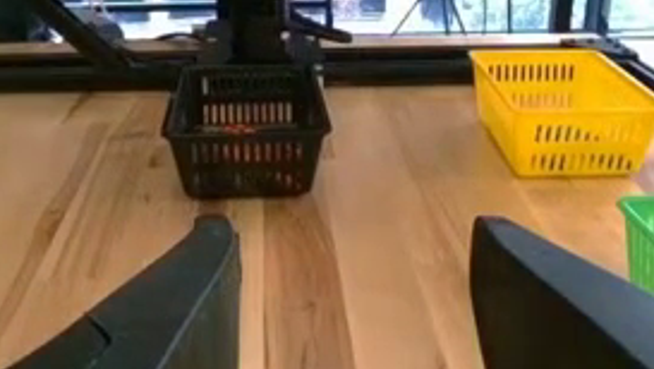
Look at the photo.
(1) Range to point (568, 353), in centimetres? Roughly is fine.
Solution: approximately 8 centimetres
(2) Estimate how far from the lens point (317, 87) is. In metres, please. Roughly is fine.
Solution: approximately 0.59 metres
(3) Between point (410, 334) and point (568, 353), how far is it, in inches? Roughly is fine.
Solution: approximately 13 inches
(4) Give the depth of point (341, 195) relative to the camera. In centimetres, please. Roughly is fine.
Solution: approximately 55 centimetres
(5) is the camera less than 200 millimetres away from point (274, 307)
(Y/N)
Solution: N
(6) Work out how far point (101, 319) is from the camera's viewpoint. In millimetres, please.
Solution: approximately 73 millimetres
